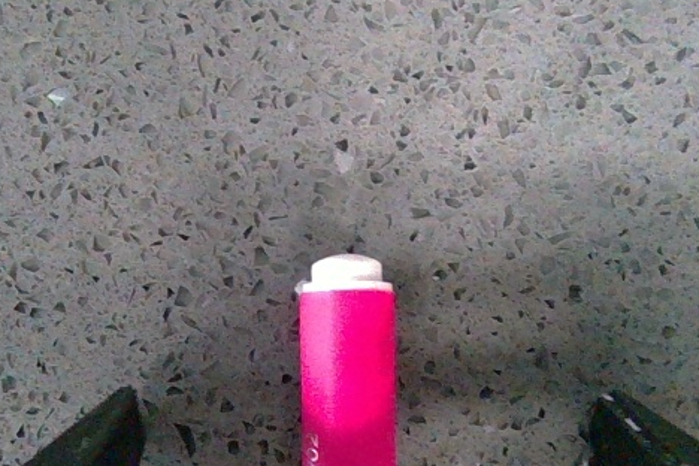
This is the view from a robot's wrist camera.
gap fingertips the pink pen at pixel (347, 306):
0.8 inches
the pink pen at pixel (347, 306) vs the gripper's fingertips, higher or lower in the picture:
higher
